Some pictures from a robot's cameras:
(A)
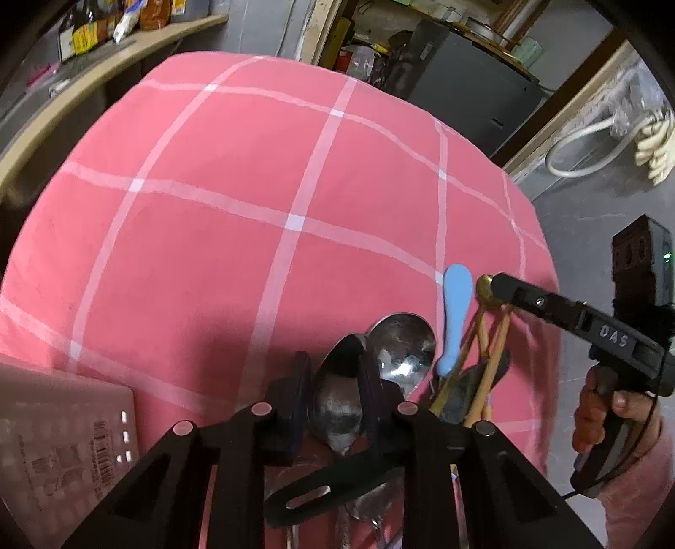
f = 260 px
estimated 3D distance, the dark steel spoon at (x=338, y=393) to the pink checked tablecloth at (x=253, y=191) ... 11.6 cm
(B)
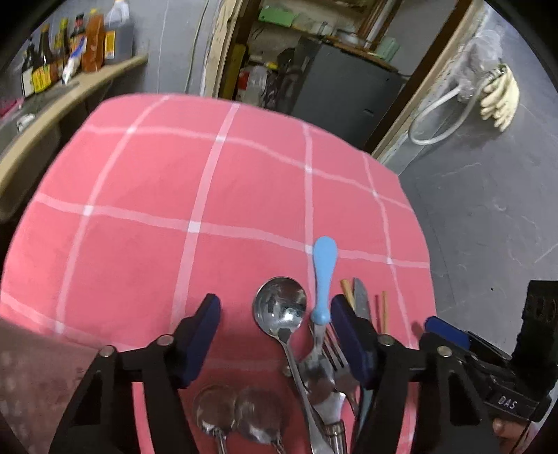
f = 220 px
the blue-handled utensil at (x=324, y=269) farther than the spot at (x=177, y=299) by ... 4.6 cm
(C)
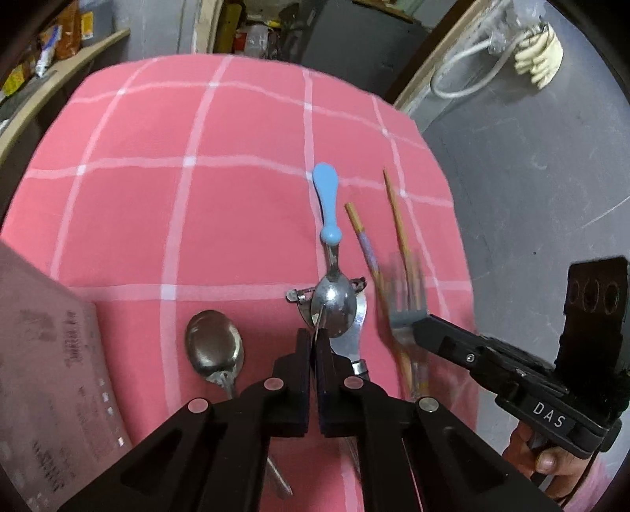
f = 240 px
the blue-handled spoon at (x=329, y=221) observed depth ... 17.6 cm
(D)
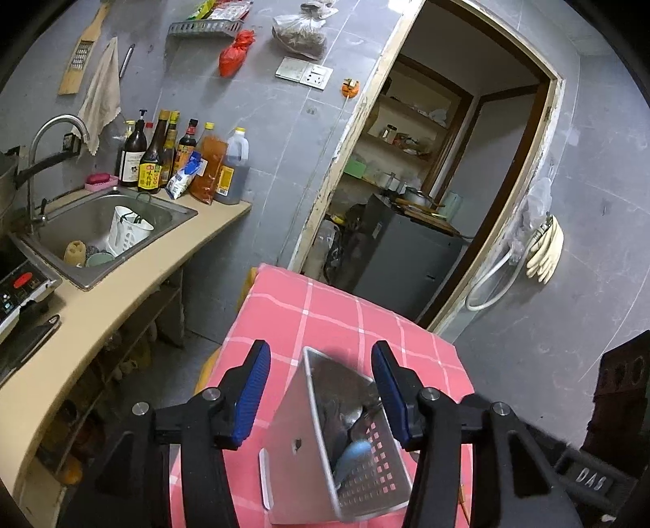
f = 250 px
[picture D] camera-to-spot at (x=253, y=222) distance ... 85.4 cm
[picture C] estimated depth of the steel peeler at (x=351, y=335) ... 15.5 cm
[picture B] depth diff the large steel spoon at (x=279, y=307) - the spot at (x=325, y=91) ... -66.8 cm
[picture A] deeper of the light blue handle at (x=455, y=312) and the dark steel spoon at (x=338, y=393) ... The light blue handle
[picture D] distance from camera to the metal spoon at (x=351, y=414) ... 18.2 cm
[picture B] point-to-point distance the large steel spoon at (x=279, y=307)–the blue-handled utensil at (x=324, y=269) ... 5.9 cm
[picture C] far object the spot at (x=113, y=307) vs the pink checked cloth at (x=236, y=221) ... The pink checked cloth at (x=236, y=221)
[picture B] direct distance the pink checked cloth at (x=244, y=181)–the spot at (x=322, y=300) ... 12.5 cm
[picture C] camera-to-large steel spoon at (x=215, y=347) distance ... 11.8 cm
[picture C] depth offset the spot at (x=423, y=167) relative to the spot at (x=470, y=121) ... -26.6 cm
